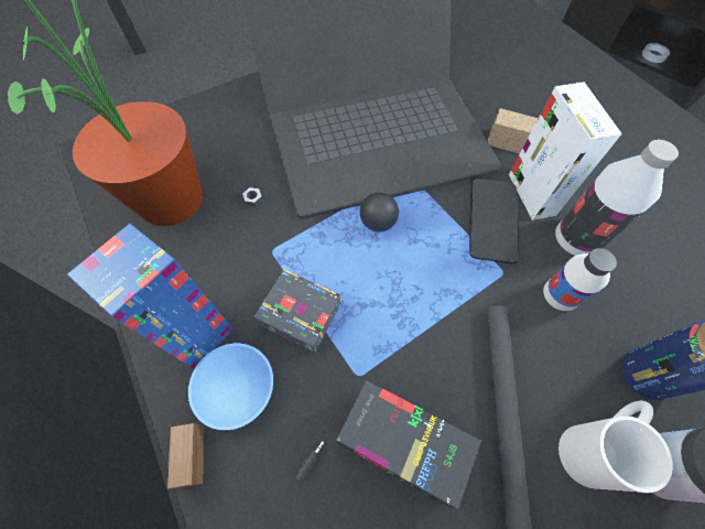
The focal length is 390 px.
Given point (285, 325) and the box @ (511, 130), return the one closer to the camera. Use a full sentence.
Of the box @ (511, 130) and point (285, 325), the one nearer the lens is point (285, 325).
Is the laptop @ (364, 99) or is point (588, 455) the farther one from the camera? Use a full sentence.
For the laptop @ (364, 99) versus point (588, 455), the deeper object is the laptop @ (364, 99).
From the viewpoint of this shot, is point (353, 23) under 150 cm away?
yes
how far is it the box @ (511, 130) to the laptop @ (364, 99)
Use a full sentence.
A string stretched from the box @ (511, 130) to the laptop @ (364, 99) would measure 25.8 cm.
Say which is nearer to the lens: point (142, 205) or point (399, 15). Use a full sentence.
Between point (142, 205) and point (399, 15), the lens is nearest to point (142, 205).
I need to know: is point (164, 161) over 100 cm from the camera?
no
For the log: distance between point (399, 15) and point (164, 161)? Use a full sentence.
The segment joining point (399, 15) and point (164, 161) has a length of 45.1 cm.
